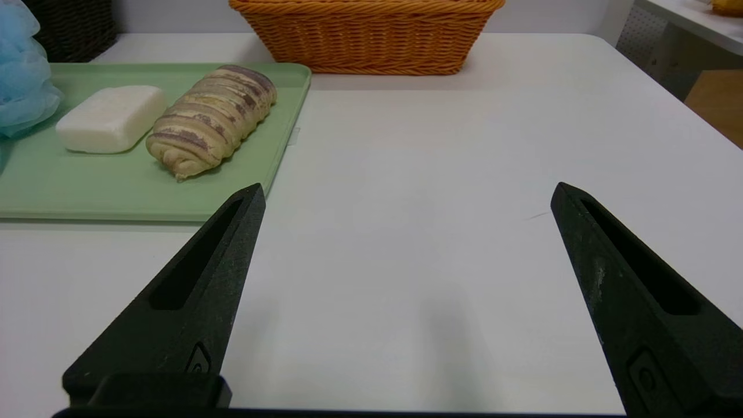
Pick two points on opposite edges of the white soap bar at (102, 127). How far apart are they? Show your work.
Actual span ≈ 9.2 cm
Opposite edges: (71, 150), (157, 88)
Apparent span = sqrt((157 - 71)^2 + (150 - 88)^2) = 106 px
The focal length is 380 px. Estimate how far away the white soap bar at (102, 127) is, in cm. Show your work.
Depth = focal length * actual span / apparent span = 380 * 9.2 / 106 = 33.0 cm
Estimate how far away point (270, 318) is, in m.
0.21
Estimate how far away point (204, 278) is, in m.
0.08
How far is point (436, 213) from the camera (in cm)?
27.3
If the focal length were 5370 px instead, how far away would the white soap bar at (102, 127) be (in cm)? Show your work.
Depth = focal length * actual span / apparent span = 5370 * 9.2 / 106 = 466.1 cm
